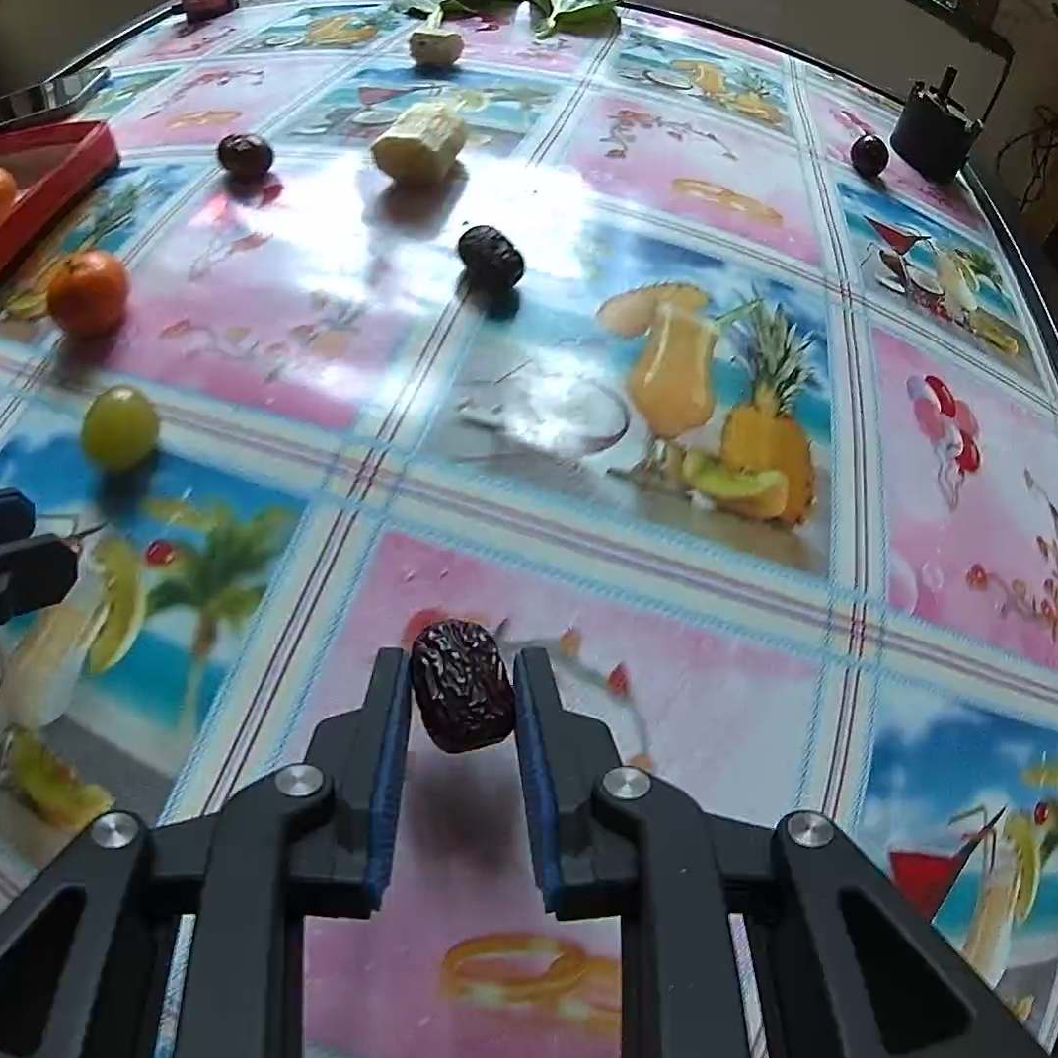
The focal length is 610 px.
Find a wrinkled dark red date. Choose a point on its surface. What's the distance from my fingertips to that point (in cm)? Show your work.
Where the fingertips would meet: at (462, 685), depth ≈ 12.9 cm
Wrinkled dark red date: at (460, 698), depth ≈ 11.1 cm
Forward = object depth - fingertip depth = 11.1 - 12.9 = -1.8 cm
Right of the fingertips ≈ 0.0 cm
Down from the fingertips ≈ -0.3 cm
Distance = sqrt(forward^2 + right^2 + down^2) = sqrt((-1.8)^2 + 0.0^2 + (-0.3)^2) = 1.8 cm
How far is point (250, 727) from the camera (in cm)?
13.3
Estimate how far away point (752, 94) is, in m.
0.301
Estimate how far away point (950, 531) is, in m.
0.154
